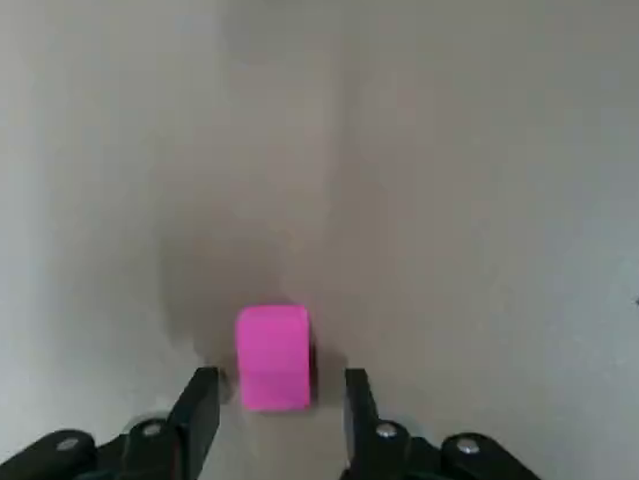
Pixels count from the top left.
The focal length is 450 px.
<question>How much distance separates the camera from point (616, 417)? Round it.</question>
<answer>approximately 0.17 m</answer>
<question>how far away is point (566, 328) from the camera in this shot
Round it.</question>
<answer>approximately 0.16 m</answer>
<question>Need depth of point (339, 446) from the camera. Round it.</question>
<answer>approximately 0.17 m</answer>
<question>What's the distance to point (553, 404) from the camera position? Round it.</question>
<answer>approximately 0.17 m</answer>
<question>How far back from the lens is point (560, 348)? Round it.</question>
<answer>approximately 0.16 m</answer>
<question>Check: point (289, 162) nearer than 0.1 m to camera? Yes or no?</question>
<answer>no</answer>
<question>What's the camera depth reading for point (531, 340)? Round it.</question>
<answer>approximately 0.16 m</answer>
